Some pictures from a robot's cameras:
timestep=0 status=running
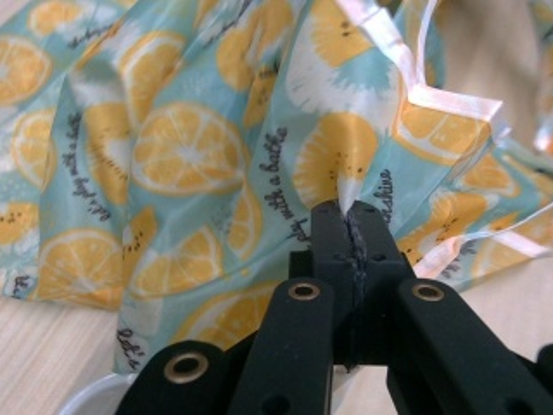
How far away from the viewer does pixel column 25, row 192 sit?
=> Its depth is about 0.209 metres.
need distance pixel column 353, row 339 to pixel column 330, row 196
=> I get 0.047 metres.
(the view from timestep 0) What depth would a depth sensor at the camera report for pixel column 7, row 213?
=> 0.205 metres from the camera.
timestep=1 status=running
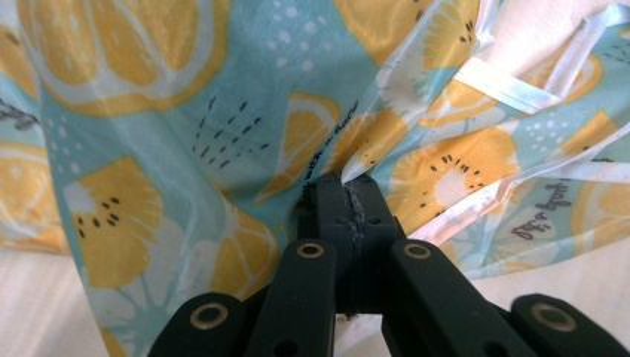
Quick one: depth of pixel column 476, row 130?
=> Close to 0.106 metres.
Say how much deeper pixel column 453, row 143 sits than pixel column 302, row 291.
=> Approximately 0.048 metres.
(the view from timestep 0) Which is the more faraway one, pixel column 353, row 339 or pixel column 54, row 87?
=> I'd go with pixel column 54, row 87.
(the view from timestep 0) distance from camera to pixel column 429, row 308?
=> It's roughly 0.066 metres from the lens.
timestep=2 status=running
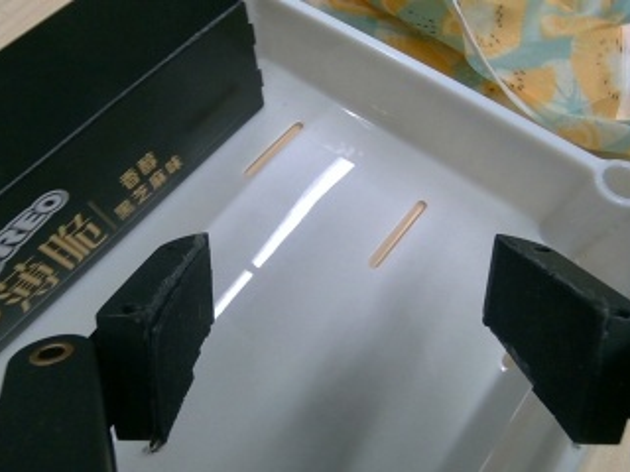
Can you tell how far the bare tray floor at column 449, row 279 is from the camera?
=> Approximately 0.156 metres.
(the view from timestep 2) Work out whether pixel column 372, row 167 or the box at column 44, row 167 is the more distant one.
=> Pixel column 372, row 167 lies farther out.
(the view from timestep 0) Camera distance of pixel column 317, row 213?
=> I'd say 0.103 metres.
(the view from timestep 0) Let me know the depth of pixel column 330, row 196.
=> Around 0.115 metres.
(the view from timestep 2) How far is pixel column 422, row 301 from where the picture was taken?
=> Maybe 0.154 metres.
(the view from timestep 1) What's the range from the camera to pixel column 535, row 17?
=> The depth is 0.103 metres.
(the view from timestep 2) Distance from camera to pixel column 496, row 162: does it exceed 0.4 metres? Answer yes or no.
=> no
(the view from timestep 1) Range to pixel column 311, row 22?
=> Depth: 0.086 metres.
